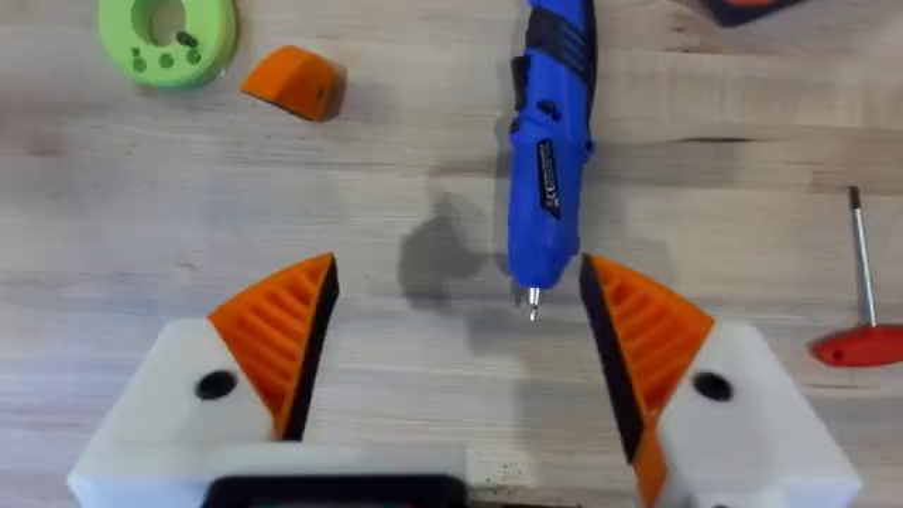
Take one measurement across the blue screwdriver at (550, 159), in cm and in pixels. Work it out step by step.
Actual size ≈ 4.6 cm
Edge pixels: (514, 158), (586, 161)
Size in pixels = √((586 − 514)² + (161 − 158)²) = 72 px
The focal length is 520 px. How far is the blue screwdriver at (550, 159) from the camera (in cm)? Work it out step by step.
Depth = focal length × actual size / size in pixels = 520 × 4.6 / 72 = 33.2 cm
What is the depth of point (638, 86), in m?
0.36
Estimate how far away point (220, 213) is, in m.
0.38
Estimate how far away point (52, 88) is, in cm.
37.1
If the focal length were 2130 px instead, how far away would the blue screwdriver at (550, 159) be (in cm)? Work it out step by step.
Depth = focal length × actual size / size in pixels = 2130 × 4.6 / 72 = 136.1 cm
